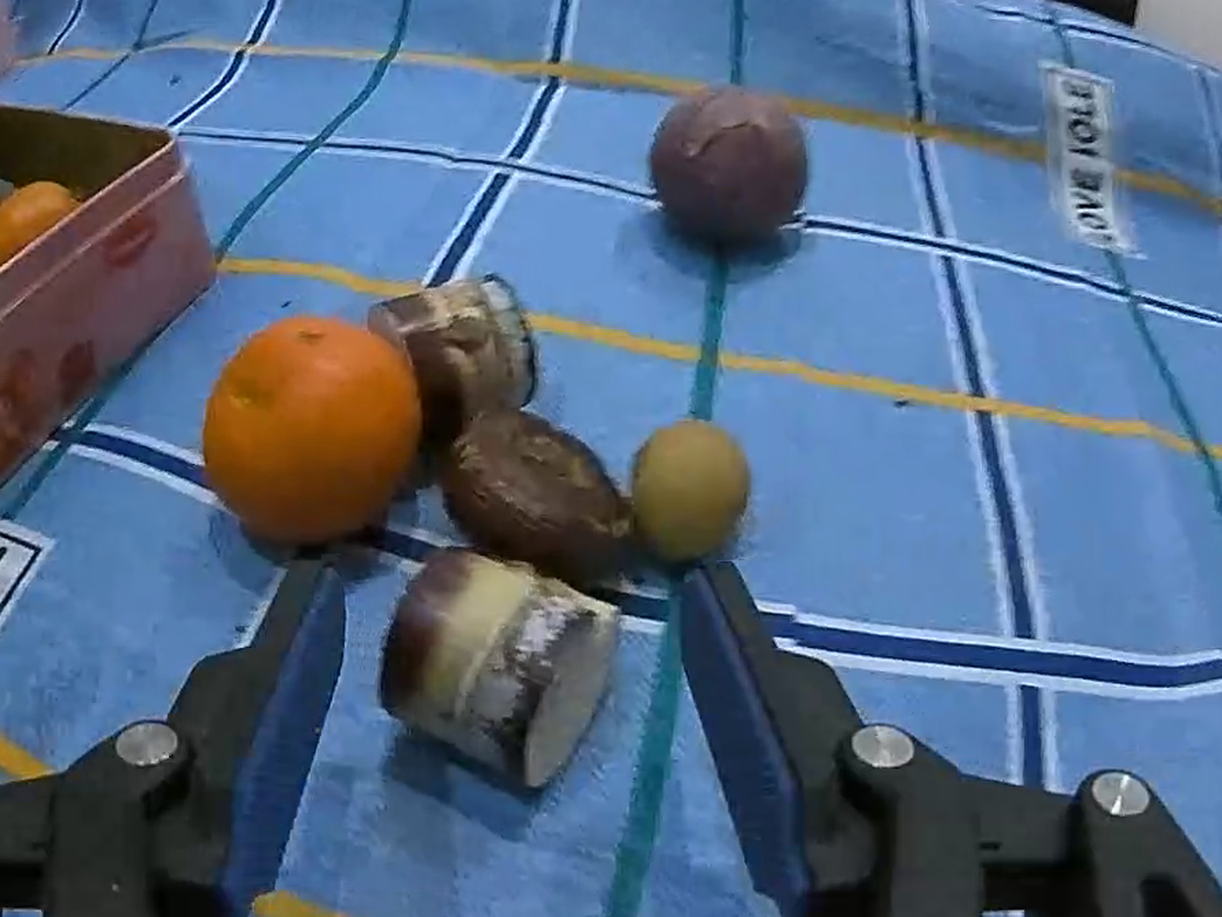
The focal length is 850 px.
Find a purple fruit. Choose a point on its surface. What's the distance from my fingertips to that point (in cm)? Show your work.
Where the fingertips would meet: at (512, 595), depth: about 12.9 cm
Purple fruit: at (727, 164), depth: about 23.2 cm
Ahead = object depth - fingertip depth = 23.2 - 12.9 = 10.3 cm
Right of the fingertips: about 6.2 cm
Down from the fingertips: about -9.4 cm
Distance = sqrt(ahead^2 + right^2 + down^2) = sqrt(10.3^2 + 6.2^2 + (-9.4)^2) = 15.3 cm
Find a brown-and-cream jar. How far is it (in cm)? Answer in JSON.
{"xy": [497, 669], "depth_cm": 12.1}
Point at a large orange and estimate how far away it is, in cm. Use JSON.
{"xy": [310, 427], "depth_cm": 15.6}
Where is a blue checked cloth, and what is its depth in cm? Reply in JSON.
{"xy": [976, 654], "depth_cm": 14.4}
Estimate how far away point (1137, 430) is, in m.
0.187
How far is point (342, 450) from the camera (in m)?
0.157
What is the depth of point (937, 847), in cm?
5.8
